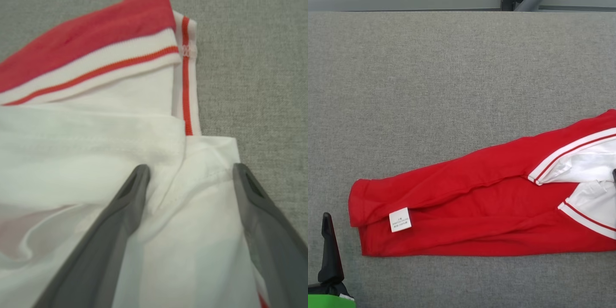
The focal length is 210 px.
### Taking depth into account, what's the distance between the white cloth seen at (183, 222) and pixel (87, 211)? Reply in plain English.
Just about 4.4cm.

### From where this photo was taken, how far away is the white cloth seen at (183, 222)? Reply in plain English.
Close to 9.0cm.

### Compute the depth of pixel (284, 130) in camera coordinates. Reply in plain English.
Maybe 9.7cm.

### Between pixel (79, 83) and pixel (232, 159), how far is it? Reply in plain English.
I'd say 9.1cm.

